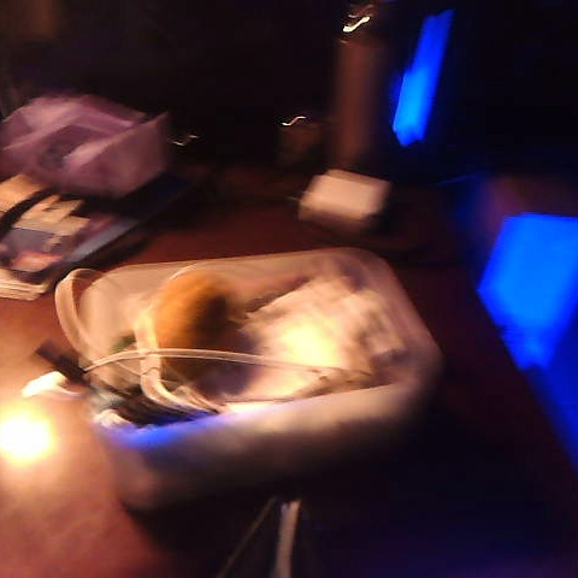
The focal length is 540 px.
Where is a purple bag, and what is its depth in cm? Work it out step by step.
Pixel: (88, 145)
Opposite edges: (73, 190), (94, 96)
Apparent span = √((94 - 73)² + (190 - 96)²) = 96 px
Real span ≈ 10.6 cm
Distance from the camera = focal length × real span / apparent span = 540 × 10.6 / 96 = 59.6 cm
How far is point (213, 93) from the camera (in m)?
0.782
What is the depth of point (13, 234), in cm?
54.3
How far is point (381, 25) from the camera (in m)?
0.622
